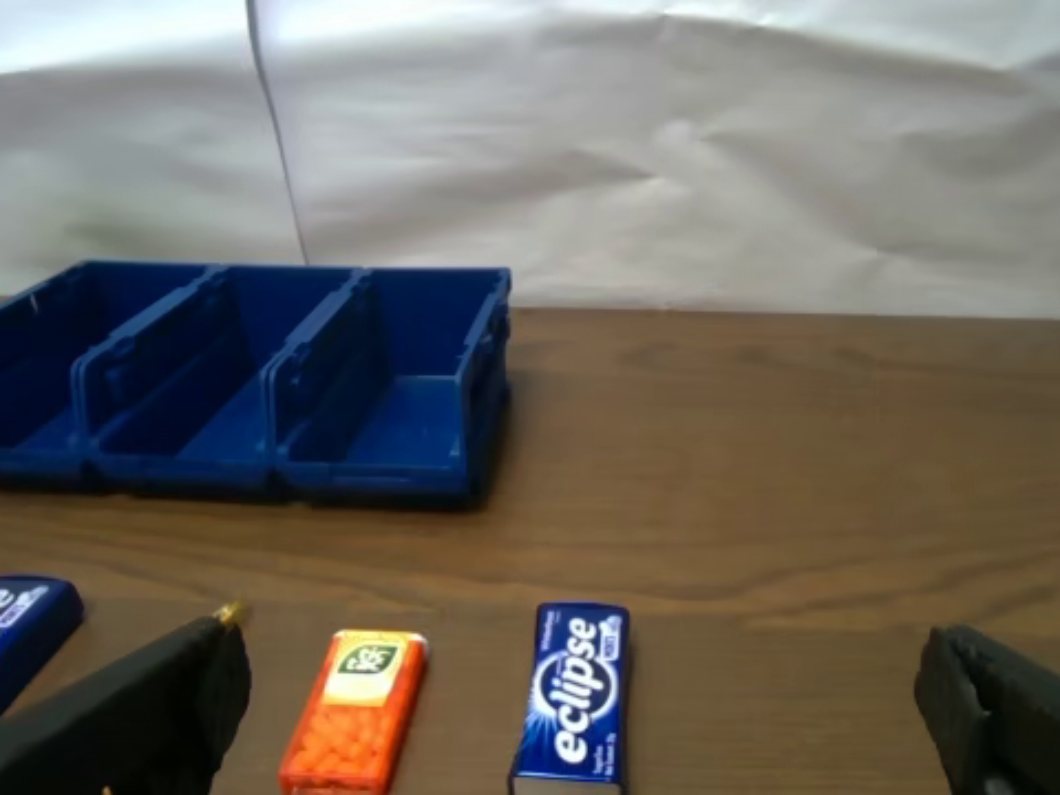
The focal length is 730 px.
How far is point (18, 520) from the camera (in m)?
0.382
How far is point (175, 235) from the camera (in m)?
0.608
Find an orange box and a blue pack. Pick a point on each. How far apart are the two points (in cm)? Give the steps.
Orange box: at (345, 743), depth ≈ 25.2 cm
Blue pack: at (573, 754), depth ≈ 23.3 cm
Gap in the image plane ≈ 8.0 cm
Depth gap = 25.2 - 23.3 = 1.9 cm
Total distance = sqrt(gap in the image plane^2 + depth gap^2) = sqrt(8.0^2 + 1.9^2) = 8.2 cm
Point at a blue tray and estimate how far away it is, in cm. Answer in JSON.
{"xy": [175, 376], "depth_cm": 42.5}
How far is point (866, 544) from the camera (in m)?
0.369
